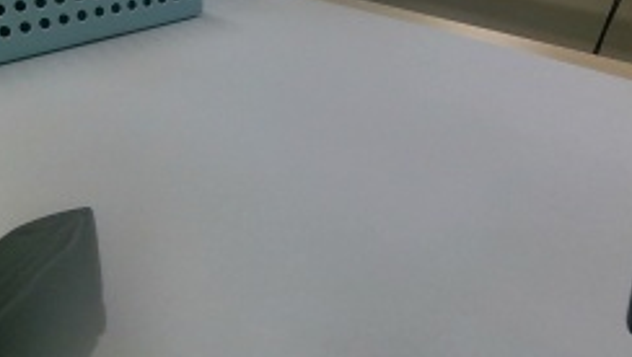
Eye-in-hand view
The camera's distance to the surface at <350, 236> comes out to 0.25 m.
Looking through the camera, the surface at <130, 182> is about 0.28 m away.
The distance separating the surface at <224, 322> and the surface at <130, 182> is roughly 0.11 m.
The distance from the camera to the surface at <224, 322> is 0.20 m.
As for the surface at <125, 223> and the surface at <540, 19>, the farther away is the surface at <540, 19>.
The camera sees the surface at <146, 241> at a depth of 0.24 m.
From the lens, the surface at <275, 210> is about 0.26 m away.
